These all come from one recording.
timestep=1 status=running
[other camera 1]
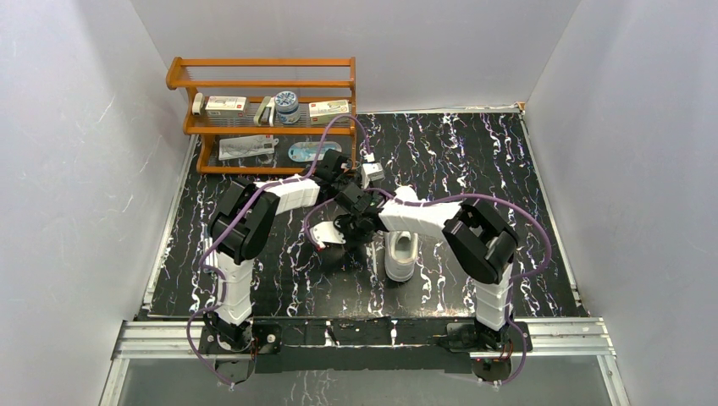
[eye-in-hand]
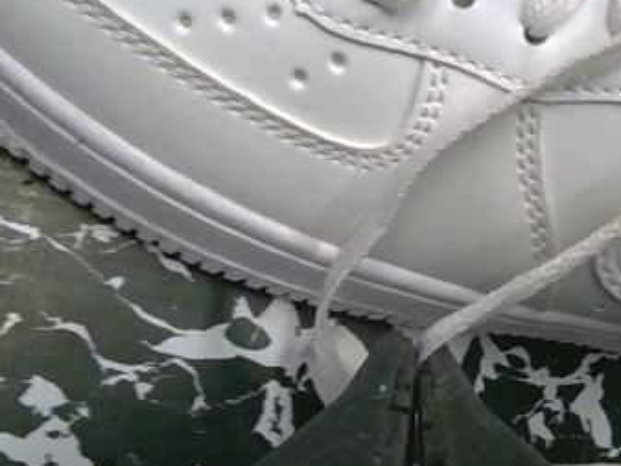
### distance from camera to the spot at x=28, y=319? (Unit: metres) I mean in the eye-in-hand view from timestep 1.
approx. 0.164m

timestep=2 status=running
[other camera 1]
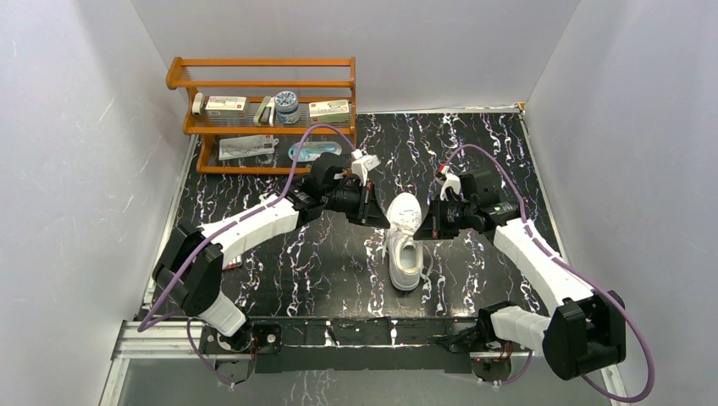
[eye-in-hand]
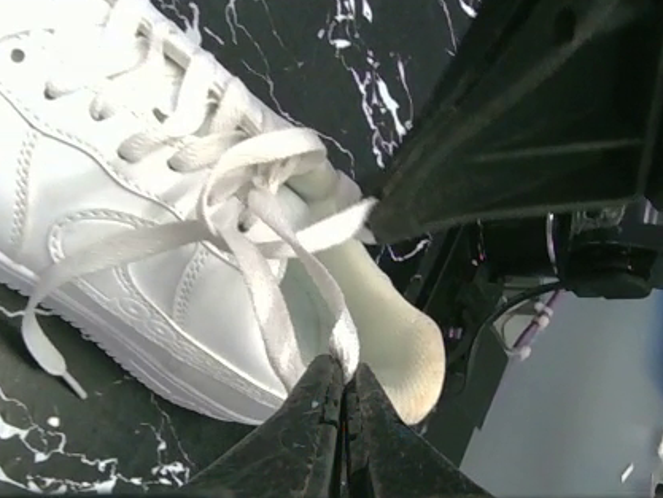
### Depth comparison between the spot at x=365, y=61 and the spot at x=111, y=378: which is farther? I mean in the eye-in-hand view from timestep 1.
the spot at x=111, y=378

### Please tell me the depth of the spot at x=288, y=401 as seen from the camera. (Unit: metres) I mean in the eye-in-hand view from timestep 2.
approx. 0.114m

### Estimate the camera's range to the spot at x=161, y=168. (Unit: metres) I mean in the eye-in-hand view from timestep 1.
approx. 0.146m

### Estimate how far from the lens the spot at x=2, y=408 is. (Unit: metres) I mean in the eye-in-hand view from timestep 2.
approx. 0.255m

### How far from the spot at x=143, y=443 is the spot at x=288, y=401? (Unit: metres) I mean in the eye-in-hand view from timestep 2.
approx. 0.206m

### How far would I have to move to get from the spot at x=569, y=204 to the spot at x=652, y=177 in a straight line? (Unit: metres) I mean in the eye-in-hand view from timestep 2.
approx. 0.024m

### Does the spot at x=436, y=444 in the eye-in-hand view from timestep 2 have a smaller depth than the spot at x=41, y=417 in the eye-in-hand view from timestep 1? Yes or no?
no

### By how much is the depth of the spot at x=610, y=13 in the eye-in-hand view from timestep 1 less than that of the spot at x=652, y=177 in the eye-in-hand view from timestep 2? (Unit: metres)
0.073m

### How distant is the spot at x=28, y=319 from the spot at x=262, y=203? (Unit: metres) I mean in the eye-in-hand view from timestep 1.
approx. 0.054m

